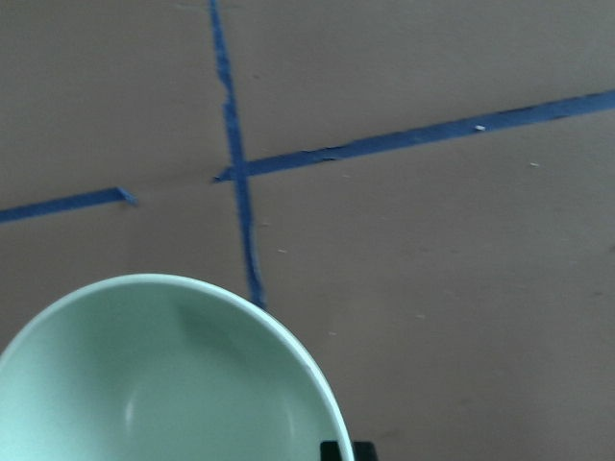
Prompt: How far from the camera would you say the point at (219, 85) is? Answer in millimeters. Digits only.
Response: 307

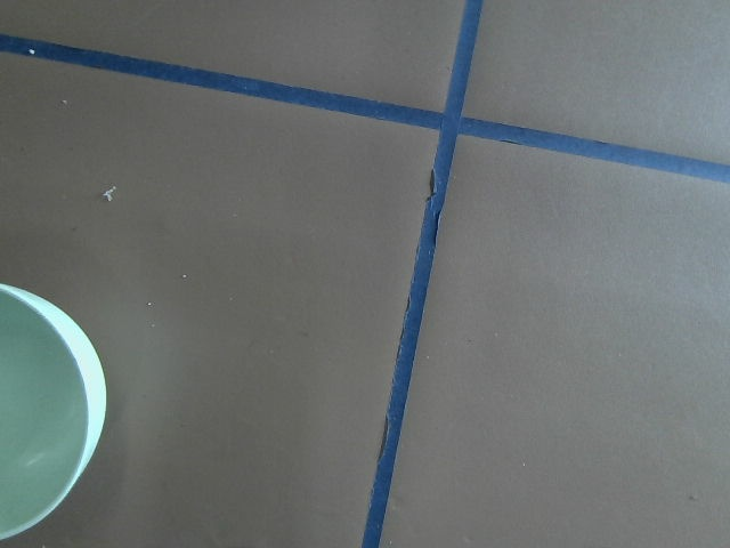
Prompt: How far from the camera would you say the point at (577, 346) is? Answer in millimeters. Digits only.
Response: 311

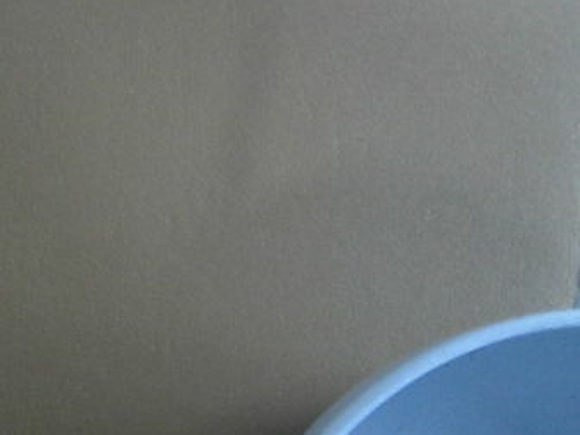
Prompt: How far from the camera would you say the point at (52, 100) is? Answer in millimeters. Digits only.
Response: 210

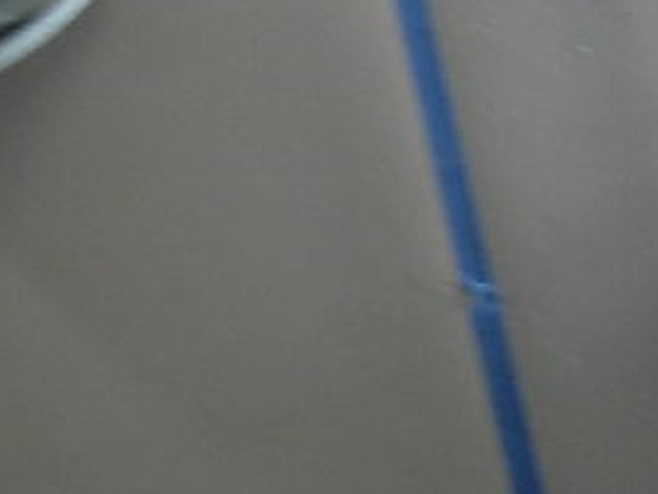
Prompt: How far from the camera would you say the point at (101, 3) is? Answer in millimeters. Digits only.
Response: 356

